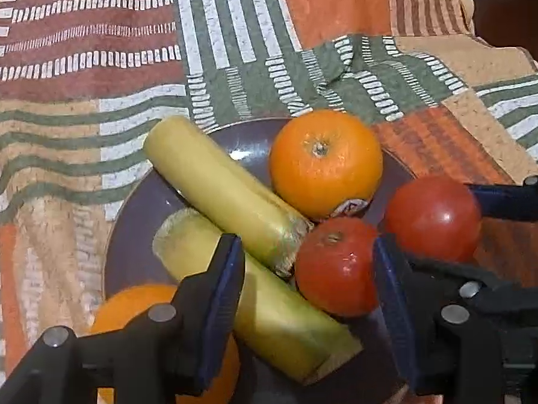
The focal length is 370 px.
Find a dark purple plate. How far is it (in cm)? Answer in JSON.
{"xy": [286, 400], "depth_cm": 14.9}
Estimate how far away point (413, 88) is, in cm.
29.1
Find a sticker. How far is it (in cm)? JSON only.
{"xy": [351, 206], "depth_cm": 19.0}
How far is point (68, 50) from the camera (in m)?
0.266
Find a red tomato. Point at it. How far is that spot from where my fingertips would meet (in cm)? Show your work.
Where the fingertips would meet: pixel (309, 245), depth ≈ 13.1 cm
Red tomato: pixel (337, 265), depth ≈ 15.5 cm
Forward = object depth − fingertip depth = 15.5 − 13.1 = 2.4 cm
Right of the fingertips ≈ 1.2 cm
Down from the fingertips ≈ 1.5 cm
Total distance = √(forward² + right² + down²) = √(2.4² + 1.2² + 1.5²) = 3.1 cm
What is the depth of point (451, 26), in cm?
41.6
